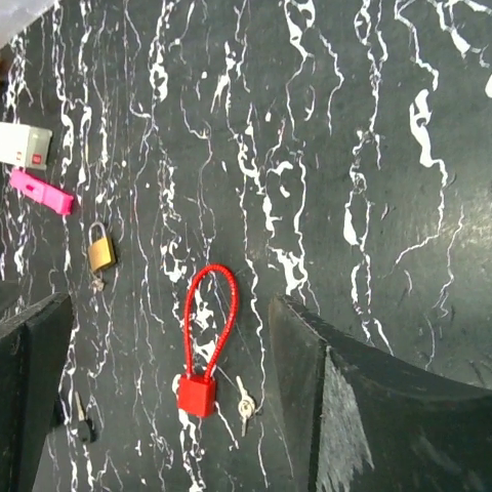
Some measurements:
**Question:** With zero at the image's left edge, would a horizontal ruler reading at the brass padlock exceed one at the small metal key near [246, 404]? Format: JSON
**Answer:** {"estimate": "no"}

**Question:** If a divider is placed between the small metal key near [246, 404] and the brass padlock, on which side of it in the image does the brass padlock end up, left or right? Format: JSON
**Answer:** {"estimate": "left"}

